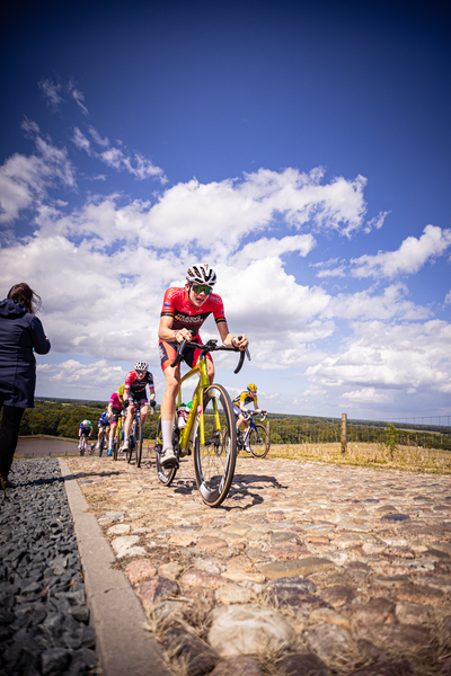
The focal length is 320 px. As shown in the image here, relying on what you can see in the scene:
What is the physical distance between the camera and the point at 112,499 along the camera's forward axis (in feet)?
12.9

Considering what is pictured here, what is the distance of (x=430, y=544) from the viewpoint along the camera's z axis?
229 centimetres

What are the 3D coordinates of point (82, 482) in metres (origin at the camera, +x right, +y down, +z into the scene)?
(-2.39, 2.43, 5.38)

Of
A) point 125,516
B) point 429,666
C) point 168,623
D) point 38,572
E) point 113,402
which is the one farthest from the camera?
point 113,402

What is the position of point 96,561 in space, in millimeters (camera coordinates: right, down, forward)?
(-788, 1366, 1960)

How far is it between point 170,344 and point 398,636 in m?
3.63

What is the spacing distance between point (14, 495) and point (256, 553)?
3.66 m

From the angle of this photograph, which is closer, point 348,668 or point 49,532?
point 348,668

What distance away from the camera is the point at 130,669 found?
1.09 metres

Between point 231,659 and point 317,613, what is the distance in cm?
47

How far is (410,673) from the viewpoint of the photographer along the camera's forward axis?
1.05 metres

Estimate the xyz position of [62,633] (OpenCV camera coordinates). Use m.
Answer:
(-0.67, 1.22, 1.32)

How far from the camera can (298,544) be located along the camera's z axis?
231 cm

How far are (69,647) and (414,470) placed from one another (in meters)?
8.71

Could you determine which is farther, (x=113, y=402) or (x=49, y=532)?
(x=113, y=402)

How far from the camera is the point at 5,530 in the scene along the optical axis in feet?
8.64

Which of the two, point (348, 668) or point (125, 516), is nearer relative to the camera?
point (348, 668)

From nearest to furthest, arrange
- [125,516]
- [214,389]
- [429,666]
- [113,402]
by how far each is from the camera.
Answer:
[429,666] < [125,516] < [214,389] < [113,402]

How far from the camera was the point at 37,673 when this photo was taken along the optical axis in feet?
3.57

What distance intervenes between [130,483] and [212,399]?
268 centimetres

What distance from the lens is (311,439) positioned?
1661cm

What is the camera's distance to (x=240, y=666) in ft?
3.61

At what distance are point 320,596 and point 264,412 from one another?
10683mm
